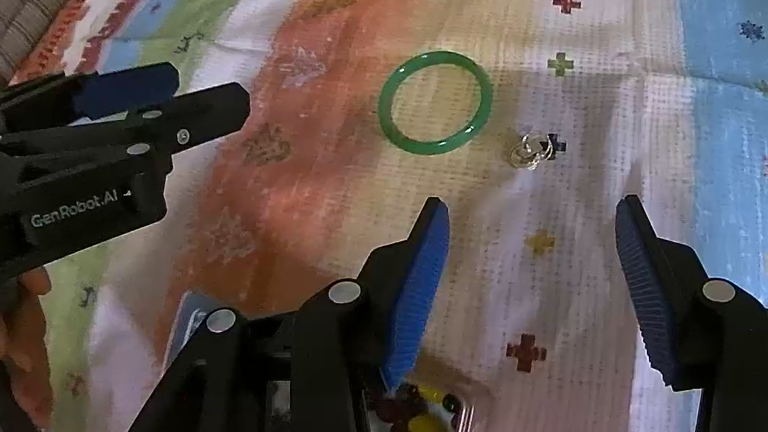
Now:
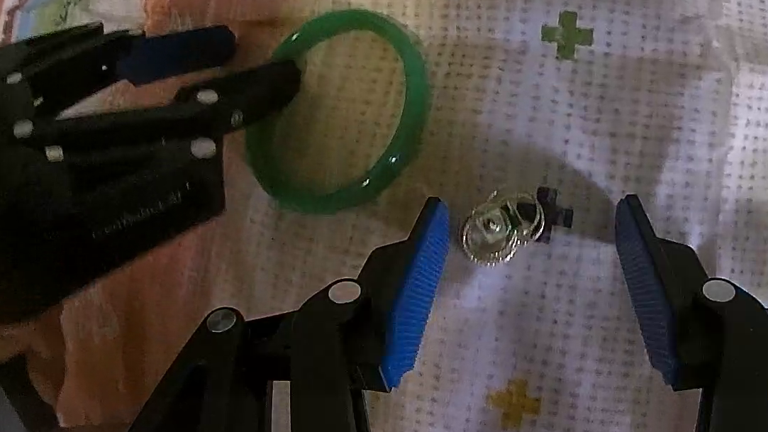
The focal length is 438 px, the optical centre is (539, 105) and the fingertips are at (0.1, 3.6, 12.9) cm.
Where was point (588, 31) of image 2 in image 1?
[571, 62]
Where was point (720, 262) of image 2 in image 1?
[644, 194]
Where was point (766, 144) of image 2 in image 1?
[664, 110]
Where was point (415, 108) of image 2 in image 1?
[483, 100]
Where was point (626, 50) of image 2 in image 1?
[590, 70]
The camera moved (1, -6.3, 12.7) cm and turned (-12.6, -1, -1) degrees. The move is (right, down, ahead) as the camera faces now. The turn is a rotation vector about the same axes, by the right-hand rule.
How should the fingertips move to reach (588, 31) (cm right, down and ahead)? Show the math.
Match in image 1: (571, 62)
Lens distortion: small
With the camera's turn undone = (571, 62) rotated by (12.6, 1, 1) degrees = (582, -39)
Shift in y = -39 - 31 = -70 px
Pixels from centre = -39 - 105 = -144 px
Depth = (focal length × move down - pixels from centre × move ahead) / shift = (438 × (-6.3) - (-144) × 12.7) / (-70) = (-2759.4 - (-1828.8)) / (-70) = -930.6 / (-70) = 13.3 cm
Right of the camera = (x - centre x) × depth / focal length = (588 - 539) × 13.3 / 438 = 1.5 cm
Down from the camera = (y - centre y) × depth / focal length = (31 - 105) × 13.3 / 438 = -2.2 cm
From the fingertips = (right, down, depth) - fingertips = (1.5, -2.2, 13.3) - (0.1, 3.6, 12.9) = (1.4, -5.8, 0.4) cm
Between the fingers? no
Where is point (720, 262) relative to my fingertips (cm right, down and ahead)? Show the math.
Match in image 1: (644, 194)
Lens distortion: too large to triangulate
Depth ≈ 11.3 cm
Right of the camera ≈ 5.3 cm
Down from the camera ≈ 4.6 cm
From the fingertips = (right, down, depth) - fingertips = (5.3, 4.6, 11.3) - (0.1, 3.6, 12.9) = (5.2, 1.0, -1.6) cm
Between the fingers? no
